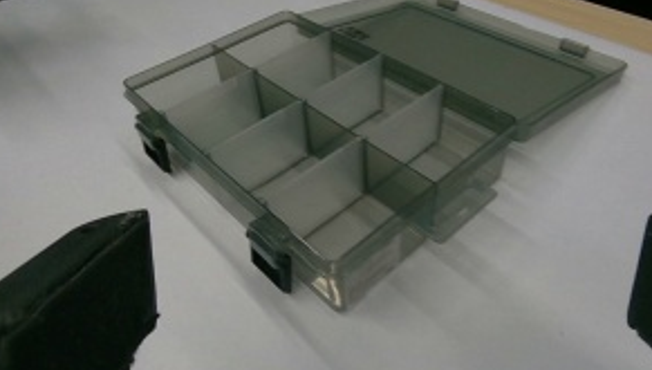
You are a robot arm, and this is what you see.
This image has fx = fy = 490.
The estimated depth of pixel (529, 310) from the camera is 216 millimeters.
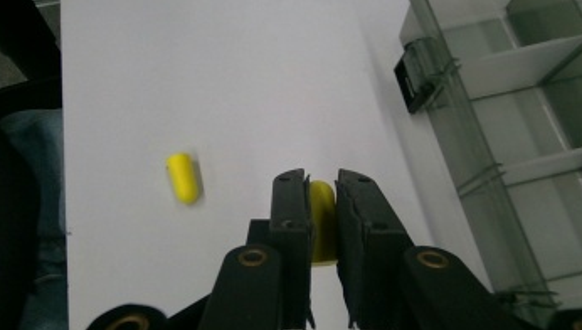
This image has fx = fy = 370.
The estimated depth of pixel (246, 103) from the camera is 203 millimeters.
